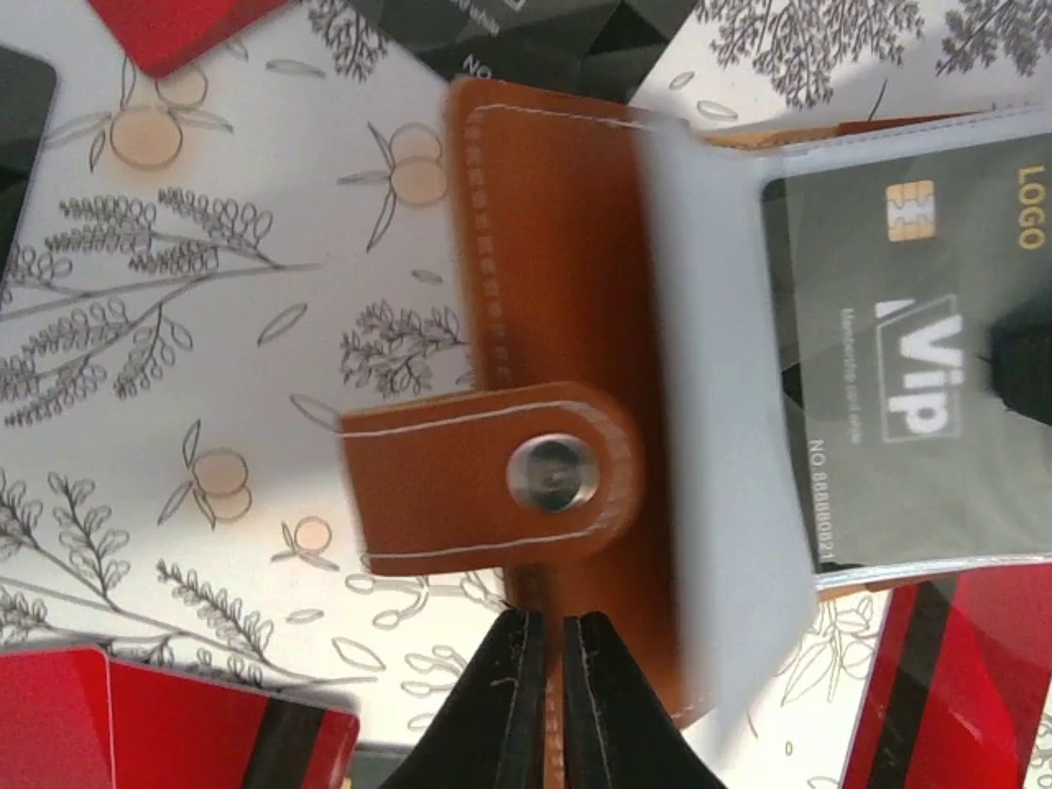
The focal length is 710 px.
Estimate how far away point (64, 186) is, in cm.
12.1
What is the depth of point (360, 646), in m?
0.140
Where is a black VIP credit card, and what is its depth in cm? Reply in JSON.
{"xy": [921, 242], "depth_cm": 14.0}
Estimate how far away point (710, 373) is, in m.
0.135
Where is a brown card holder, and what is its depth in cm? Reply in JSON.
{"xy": [572, 226], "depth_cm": 11.8}
